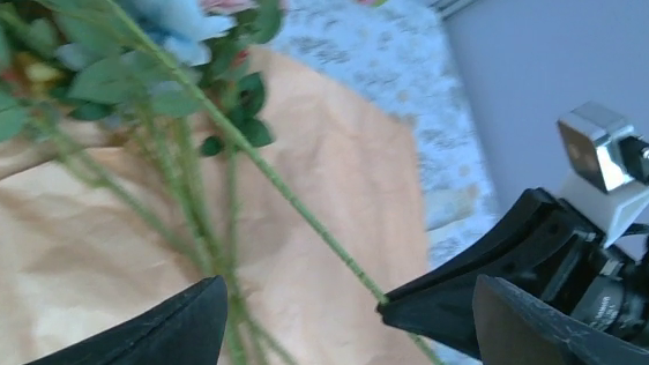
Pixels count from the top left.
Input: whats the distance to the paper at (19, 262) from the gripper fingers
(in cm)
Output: 25.4 centimetres
